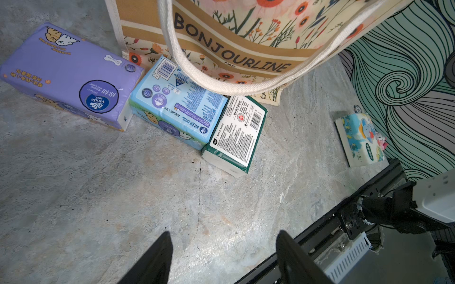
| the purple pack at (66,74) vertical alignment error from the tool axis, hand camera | Up 71 mm |
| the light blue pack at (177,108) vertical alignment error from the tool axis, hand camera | Up 20 mm |
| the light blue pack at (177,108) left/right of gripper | Left |
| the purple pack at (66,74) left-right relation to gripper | Left |
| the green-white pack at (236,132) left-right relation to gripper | Right |
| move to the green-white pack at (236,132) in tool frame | Right 22 mm, then down 25 mm, then forward 207 mm |
